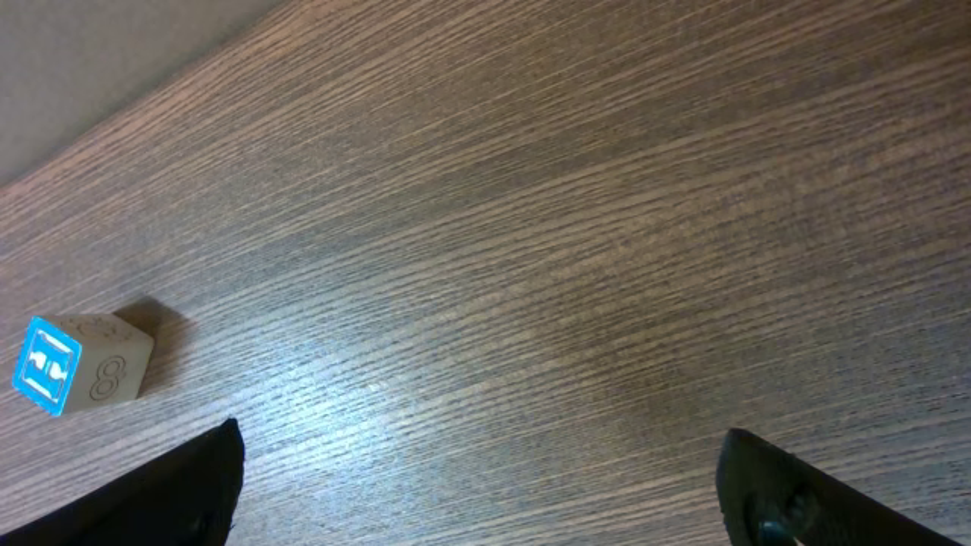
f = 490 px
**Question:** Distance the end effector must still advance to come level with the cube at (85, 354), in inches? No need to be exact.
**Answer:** Roughly 3 in ahead of the tips.

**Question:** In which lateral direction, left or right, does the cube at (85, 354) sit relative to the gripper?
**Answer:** Left, judging by the image.

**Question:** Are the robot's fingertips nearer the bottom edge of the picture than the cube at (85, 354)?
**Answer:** Yes.

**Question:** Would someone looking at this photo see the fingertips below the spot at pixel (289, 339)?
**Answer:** Yes.

